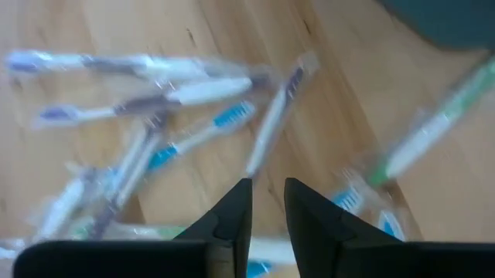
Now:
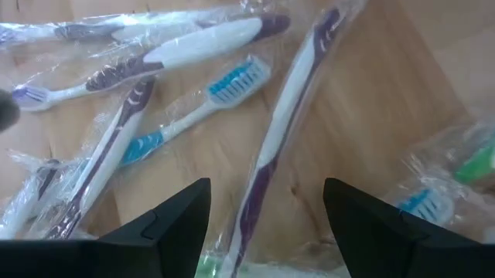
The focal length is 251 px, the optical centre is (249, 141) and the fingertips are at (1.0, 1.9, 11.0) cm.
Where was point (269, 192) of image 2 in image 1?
[253, 191]
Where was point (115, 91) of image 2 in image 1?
[136, 115]
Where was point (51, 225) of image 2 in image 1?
[95, 216]
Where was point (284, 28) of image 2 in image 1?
[265, 84]
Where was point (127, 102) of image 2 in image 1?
[149, 126]
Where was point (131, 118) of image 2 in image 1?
[154, 138]
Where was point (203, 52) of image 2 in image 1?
[211, 96]
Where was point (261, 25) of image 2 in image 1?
[251, 84]
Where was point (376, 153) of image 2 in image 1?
[321, 165]
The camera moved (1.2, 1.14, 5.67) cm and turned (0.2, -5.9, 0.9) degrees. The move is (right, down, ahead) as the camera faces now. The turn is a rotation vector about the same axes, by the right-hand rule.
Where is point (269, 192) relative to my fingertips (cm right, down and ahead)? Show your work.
In image 1: (253, 191)
Lens distortion: small
Without the rotation = (253, 191) rotated by (-0.2, 5.9, -0.9) degrees = (280, 192)
Disparity in x = 280 - 269 = 11 px
Pixels from centre = 280 - 249 = 31 px
Depth = (focal length * move right - pixels from centre * move ahead) / disparity = (251 * 1.2 - 31 * 5.67) / 11 = (301.2 - 175.77) / 11 = 125.43 / 11 = 11.4 cm
Right of the camera = (x - centre x) * depth / focal length = (269 - 249) * 11.4 / 251 = 0.9 cm
Down from the camera = (y - centre y) * depth / focal length = (192 - 141) * 11.4 / 251 = 2.3 cm
Offset = (right, down, depth) - fingertips = (0.9, 2.3, 11.4) - (1.0, 1.9, 11.0) = (-0.1, 0.4, 0.4) cm
Between the fingers? yes
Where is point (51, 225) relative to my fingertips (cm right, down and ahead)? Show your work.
In image 1: (95, 216)
Lens distortion: small
Without the rotation = (95, 216) rotated by (-0.2, 5.9, -0.9) degrees = (130, 215)
Disparity in x = 130 - 51 = 79 px
Pixels from centre = 130 - 249 = -119 px
Depth = (focal length * move right - pixels from centre * move ahead) / disparity = (251 * 1.2 - (-119) * 5.67) / 79 = (301.2 - (-674.73)) / 79 = 975.93 / 79 = 12.4 cm
Right of the camera = (x - centre x) * depth / focal length = (51 - 249) * 12.4 / 251 = -9.8 cm
Down from the camera = (y - centre y) * depth / focal length = (225 - 141) * 12.4 / 251 = 4.1 cm
Offset = (right, down, depth) - fingertips = (-9.8, 4.1, 12.4) - (1.0, 1.9, 11.0) = (-10.8, 2.2, 1.4) cm
Between the fingers? no
